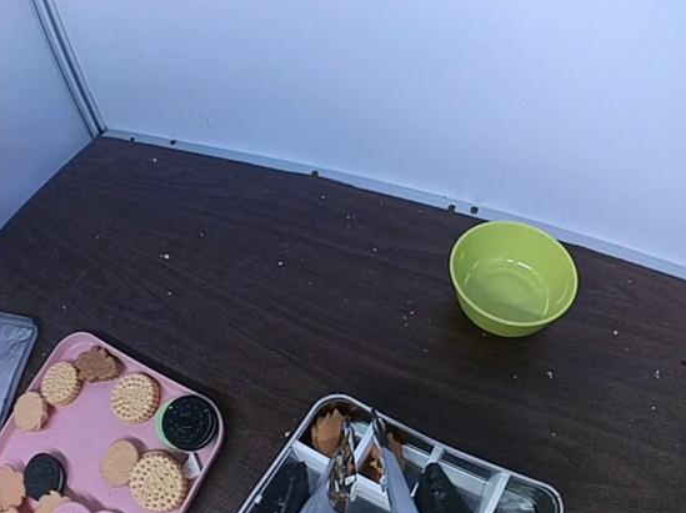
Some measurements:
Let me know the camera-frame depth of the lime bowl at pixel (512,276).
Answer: Around 378 mm
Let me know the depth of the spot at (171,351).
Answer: Around 374 mm
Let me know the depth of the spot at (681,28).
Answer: Around 234 mm
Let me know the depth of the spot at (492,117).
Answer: Around 393 mm
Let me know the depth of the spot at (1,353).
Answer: Around 378 mm
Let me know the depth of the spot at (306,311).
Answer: Around 392 mm
